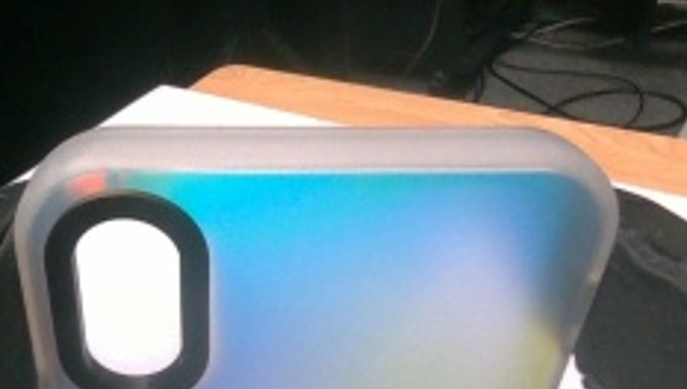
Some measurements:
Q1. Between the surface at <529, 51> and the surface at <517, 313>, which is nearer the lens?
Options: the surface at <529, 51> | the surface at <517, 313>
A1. the surface at <517, 313>

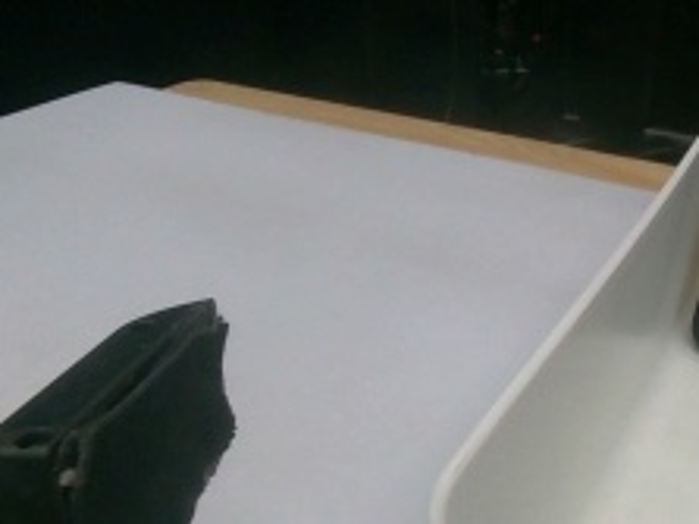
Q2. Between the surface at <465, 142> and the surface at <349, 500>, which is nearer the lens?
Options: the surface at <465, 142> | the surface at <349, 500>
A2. the surface at <349, 500>

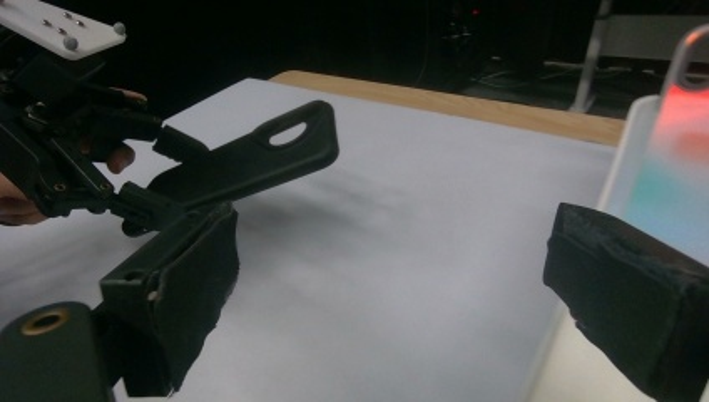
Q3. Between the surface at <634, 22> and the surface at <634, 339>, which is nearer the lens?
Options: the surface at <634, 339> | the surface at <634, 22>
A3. the surface at <634, 339>

